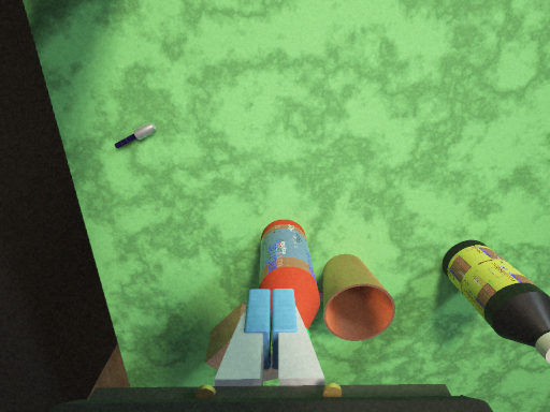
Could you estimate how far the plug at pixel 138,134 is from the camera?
368 mm
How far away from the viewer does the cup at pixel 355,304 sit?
443 mm
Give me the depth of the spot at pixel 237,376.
94 mm
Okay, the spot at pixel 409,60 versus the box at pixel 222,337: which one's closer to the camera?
The spot at pixel 409,60
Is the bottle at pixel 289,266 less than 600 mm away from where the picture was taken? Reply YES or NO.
YES
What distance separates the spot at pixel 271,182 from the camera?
408 mm
